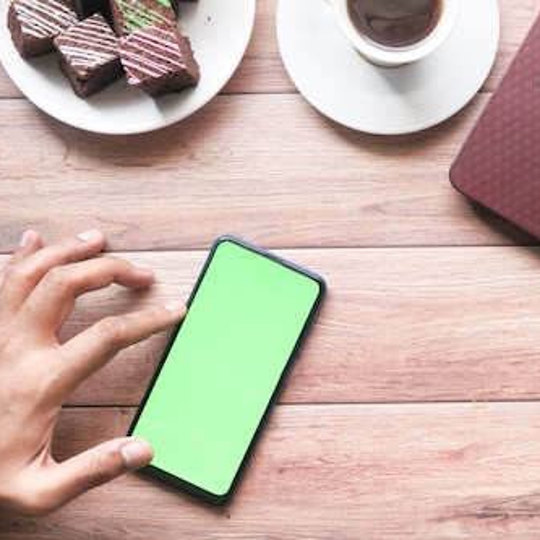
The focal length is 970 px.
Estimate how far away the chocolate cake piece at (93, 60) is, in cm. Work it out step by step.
Edge pixels: (73, 24), (108, 86)
True size ≈ 6.2 cm
Size in pixels = √((108 − 73)² + (86 − 24)²) = 71 px
Depth = focal length × true size ÷ size in pixels = 970 × 6.2 ÷ 71 = 84.7 cm
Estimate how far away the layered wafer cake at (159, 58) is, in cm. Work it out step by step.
Edge pixels: (121, 62), (196, 62)
True size ≈ 6.6 cm
Size in pixels = 196 − 121 = 75 px
Depth = focal length × true size ÷ size in pixels = 970 × 6.6 ÷ 75 = 85.4 cm
